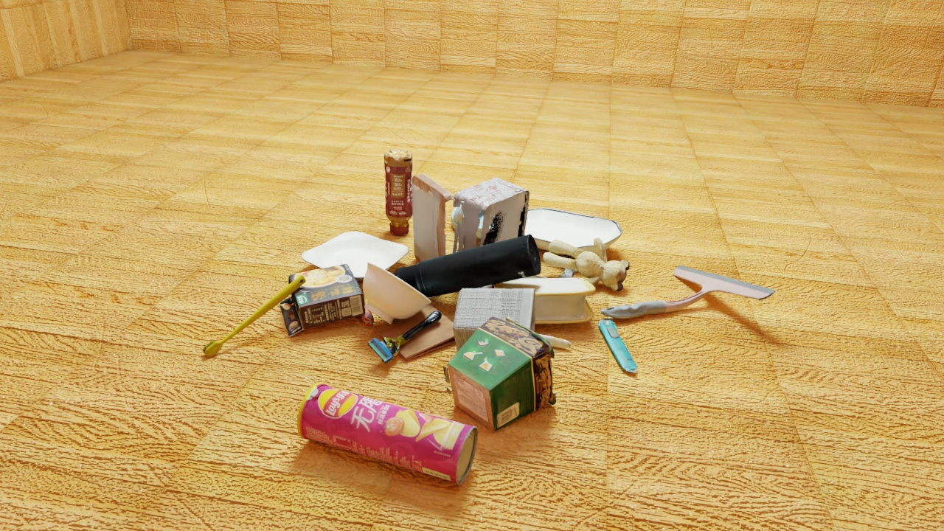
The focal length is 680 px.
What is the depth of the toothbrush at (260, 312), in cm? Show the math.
Edges: (204, 355), (305, 278)
True size across the line of sight ≈ 19.6 cm
Apparent size = √((305 − 204)² + (355 − 278)²) = 127 px
Depth = focal length × true size / apparent size = 680 × 19.6 / 127 = 104.9 cm
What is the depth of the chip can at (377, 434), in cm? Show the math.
Edges: (300, 406), (474, 458)
True size across the line of sight ≈ 21.9 cm
Apparent size = √((474 − 300)² + (458 − 406)²) = 182 px
Depth = focal length × true size / apparent size = 680 × 21.9 / 182 = 81.8 cm
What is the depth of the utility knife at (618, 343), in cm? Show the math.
Edges: (603, 319), (631, 373)
True size across the line of sight ≈ 9.6 cm
Apparent size = √((631 − 603)² + (373 − 319)²) = 61 px
Depth = focal length × true size / apparent size = 680 × 9.6 / 61 = 107.0 cm
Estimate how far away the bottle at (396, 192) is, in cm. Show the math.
Edges: (397, 150), (400, 236)
True size across the line of sight ≈ 17.7 cm
Apparent size = √((400 − 397)² + (236 − 150)²) = 86 px
Depth = focal length × true size / apparent size = 680 × 17.7 / 86 = 140.0 cm
